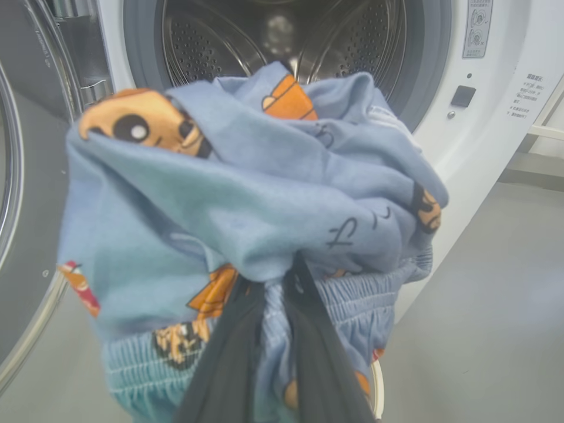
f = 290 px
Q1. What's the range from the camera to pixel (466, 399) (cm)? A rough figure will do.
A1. 51 centimetres or so.

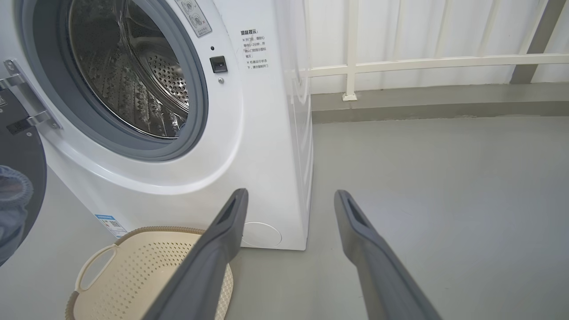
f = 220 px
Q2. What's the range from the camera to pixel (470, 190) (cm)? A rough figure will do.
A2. 65 centimetres or so.

